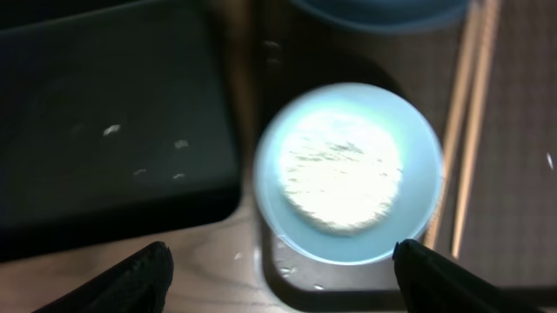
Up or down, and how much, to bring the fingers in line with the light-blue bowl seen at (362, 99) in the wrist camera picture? That's 2.3 centimeters up, gripper frame.
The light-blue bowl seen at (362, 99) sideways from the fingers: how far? From here, 5.6 centimeters right.
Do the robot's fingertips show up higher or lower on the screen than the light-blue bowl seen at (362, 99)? In the frame, the robot's fingertips appear lower than the light-blue bowl seen at (362, 99).
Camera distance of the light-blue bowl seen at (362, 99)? Maybe 19.3 centimeters.
